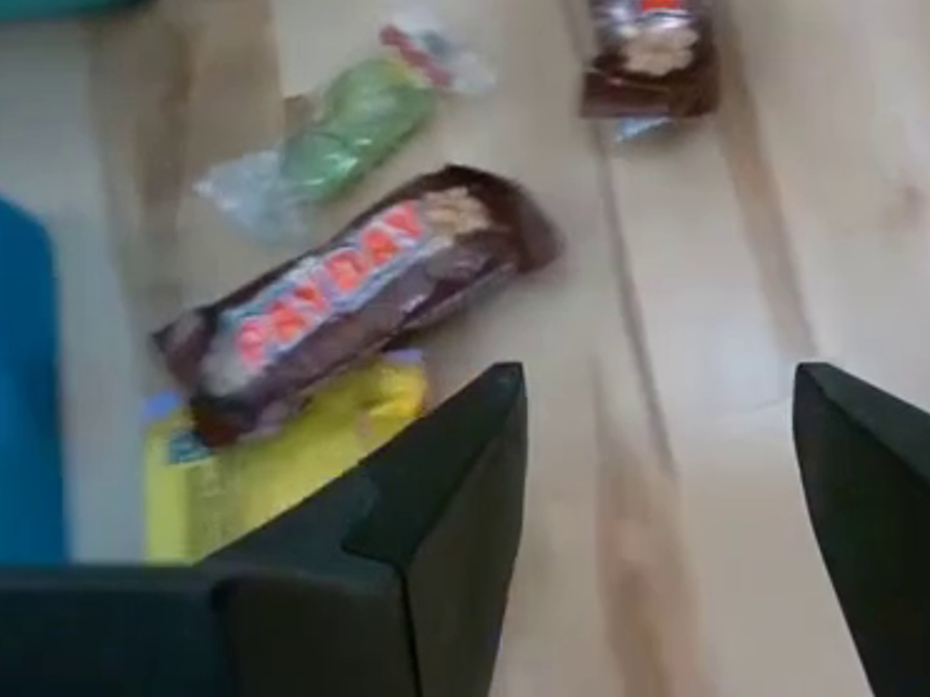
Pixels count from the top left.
**Could you tell me the width of the dark brown-red candy bar @ (451, 236)? [millimetres]**
30

**Estimate the physical length of the dark brown-red candy bar @ (451, 236) from the picture. [millimetres]**
95

**Along the viewing direction, how far away is the dark brown-red candy bar @ (451, 236)? [millimetres]**
198

**Taking depth into account, what's the distance between the dark brown-red candy bar @ (451, 236) and the yellow packet @ (213, 493)? [millimetres]**
86

